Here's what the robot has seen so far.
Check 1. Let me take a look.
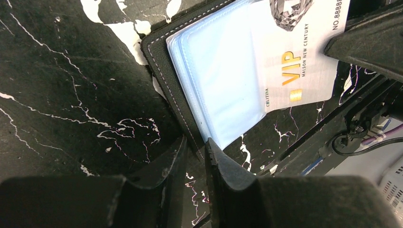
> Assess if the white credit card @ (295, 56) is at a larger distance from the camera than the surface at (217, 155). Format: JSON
{"estimate": true}
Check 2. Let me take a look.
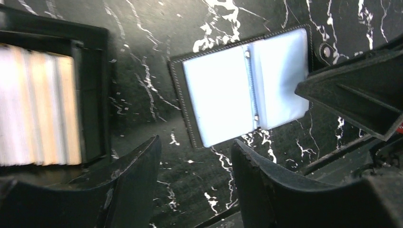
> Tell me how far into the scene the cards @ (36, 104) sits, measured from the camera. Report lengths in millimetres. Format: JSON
{"estimate_mm": 143}
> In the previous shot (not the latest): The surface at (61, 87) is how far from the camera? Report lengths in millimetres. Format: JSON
{"estimate_mm": 98}
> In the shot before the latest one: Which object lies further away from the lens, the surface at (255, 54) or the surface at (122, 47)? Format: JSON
{"estimate": "surface at (255, 54)"}
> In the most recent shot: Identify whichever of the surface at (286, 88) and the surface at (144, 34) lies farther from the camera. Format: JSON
{"estimate": "surface at (286, 88)"}
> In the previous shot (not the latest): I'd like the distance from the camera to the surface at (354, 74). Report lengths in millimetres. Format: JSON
{"estimate_mm": 228}
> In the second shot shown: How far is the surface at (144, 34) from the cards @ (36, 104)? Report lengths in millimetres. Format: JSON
{"estimate_mm": 101}
